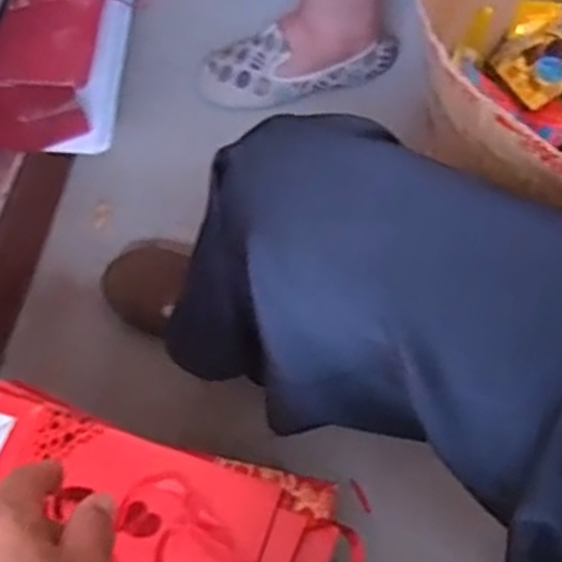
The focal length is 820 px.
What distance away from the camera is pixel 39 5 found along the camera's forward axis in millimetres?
804

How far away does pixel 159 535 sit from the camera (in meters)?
0.575

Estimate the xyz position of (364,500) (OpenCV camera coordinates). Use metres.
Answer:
(0.082, 0.210, 0.808)

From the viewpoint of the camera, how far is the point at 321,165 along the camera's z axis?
392mm

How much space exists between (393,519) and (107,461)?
31.9cm

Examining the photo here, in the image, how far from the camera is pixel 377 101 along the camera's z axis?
1051 mm

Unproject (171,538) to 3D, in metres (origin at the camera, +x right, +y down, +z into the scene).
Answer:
(-0.073, 0.172, 0.574)

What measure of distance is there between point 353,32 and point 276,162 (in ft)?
2.070

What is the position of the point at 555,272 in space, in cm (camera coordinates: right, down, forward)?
(12.8, -0.4, 37.7)

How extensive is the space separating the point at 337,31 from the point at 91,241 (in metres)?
0.380

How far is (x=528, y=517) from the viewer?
0.420 meters

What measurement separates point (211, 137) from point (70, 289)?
0.832 ft

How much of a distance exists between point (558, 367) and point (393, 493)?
1.506ft

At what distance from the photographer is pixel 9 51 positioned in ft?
2.551

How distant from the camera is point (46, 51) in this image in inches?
30.68

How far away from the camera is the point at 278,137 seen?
0.406 metres

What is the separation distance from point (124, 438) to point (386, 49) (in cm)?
62.2

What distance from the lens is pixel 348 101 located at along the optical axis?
1036 mm
